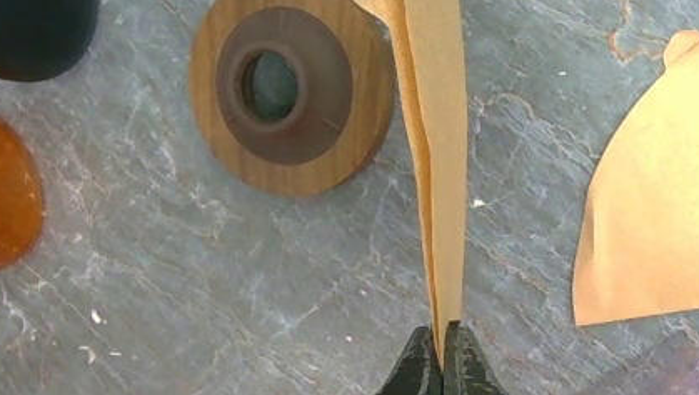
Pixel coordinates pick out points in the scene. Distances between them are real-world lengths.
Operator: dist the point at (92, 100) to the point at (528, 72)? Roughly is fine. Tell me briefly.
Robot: Roughly 23 cm.
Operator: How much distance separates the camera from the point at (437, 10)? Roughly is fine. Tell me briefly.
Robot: About 14 cm.
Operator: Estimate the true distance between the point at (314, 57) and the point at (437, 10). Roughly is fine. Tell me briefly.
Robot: Straight line: 18 cm.
